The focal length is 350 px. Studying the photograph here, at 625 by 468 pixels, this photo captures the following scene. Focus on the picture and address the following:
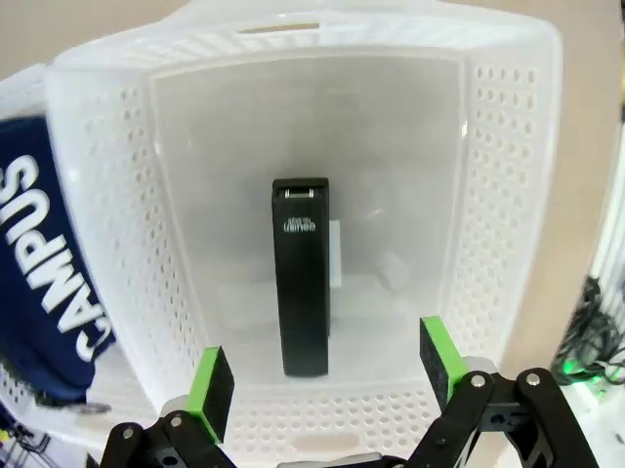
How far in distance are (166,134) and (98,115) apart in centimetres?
5.5

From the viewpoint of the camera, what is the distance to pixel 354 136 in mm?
195

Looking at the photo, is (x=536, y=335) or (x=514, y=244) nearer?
(x=514, y=244)

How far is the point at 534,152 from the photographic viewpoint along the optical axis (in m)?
0.135

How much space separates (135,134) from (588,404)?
2.319 ft

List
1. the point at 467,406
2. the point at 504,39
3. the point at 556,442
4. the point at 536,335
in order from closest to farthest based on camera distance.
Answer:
1. the point at 556,442
2. the point at 467,406
3. the point at 504,39
4. the point at 536,335

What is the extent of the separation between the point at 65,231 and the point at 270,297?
151 millimetres

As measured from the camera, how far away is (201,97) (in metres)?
0.184

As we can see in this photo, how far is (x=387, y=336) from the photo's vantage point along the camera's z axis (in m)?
0.264

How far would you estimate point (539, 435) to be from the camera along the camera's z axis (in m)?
0.071

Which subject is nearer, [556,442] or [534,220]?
[556,442]

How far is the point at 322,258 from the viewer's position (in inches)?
7.22

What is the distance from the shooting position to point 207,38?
0.404ft

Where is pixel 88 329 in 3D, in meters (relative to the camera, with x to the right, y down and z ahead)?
(-0.157, 0.062, 0.208)

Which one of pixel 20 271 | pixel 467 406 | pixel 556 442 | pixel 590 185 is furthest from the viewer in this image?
pixel 590 185

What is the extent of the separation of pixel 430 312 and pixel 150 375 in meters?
0.199

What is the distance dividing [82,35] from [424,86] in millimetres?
212

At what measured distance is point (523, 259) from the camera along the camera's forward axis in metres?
0.154

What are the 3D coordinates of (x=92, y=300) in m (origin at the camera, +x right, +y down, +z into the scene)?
(-0.157, 0.043, 0.216)

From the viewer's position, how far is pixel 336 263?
233 mm

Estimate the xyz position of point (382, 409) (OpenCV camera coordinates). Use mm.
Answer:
(57, 141, 269)

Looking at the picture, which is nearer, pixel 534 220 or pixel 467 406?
pixel 467 406

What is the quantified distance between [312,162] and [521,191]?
11.6 centimetres
